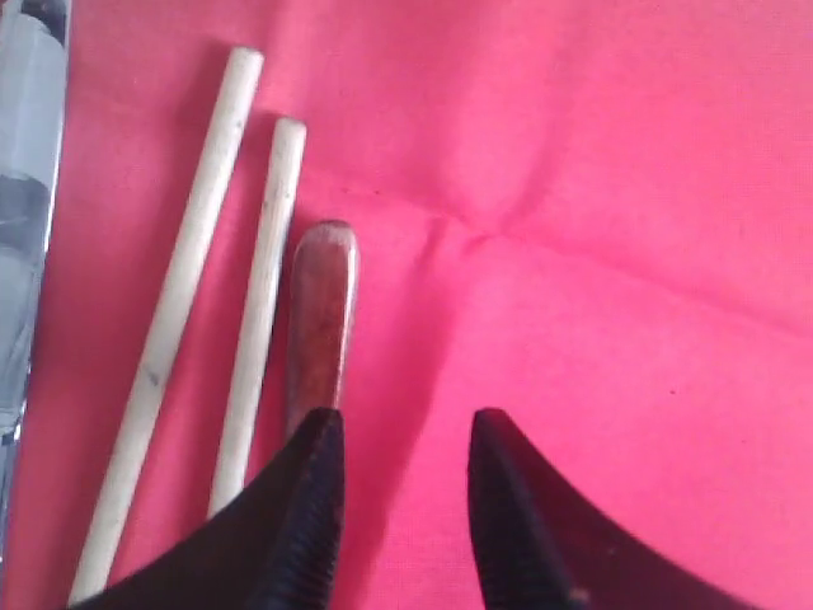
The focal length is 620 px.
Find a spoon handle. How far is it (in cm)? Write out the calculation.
Location: (320, 318)
Opposite edges: (288, 328), (349, 331)
Size in pixels = √((349 − 288)² + (331 − 328)²) = 61 px
True size ≈ 1.4 cm
Depth = focal length × true size / size in pixels = 620 × 1.4 / 61 = 14.2 cm
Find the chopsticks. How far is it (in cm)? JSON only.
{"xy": [261, 292], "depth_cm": 14.4}
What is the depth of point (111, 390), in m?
0.14
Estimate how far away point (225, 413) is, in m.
0.15
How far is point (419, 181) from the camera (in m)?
0.15
